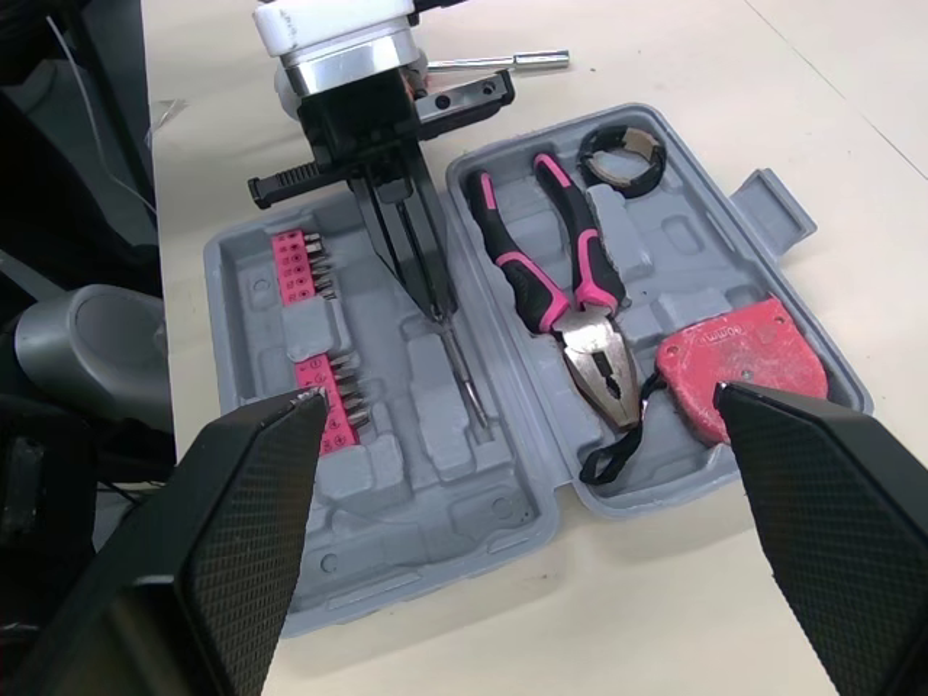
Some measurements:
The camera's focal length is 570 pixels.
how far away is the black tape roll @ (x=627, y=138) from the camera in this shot 30.3 cm
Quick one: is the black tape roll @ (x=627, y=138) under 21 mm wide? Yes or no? no
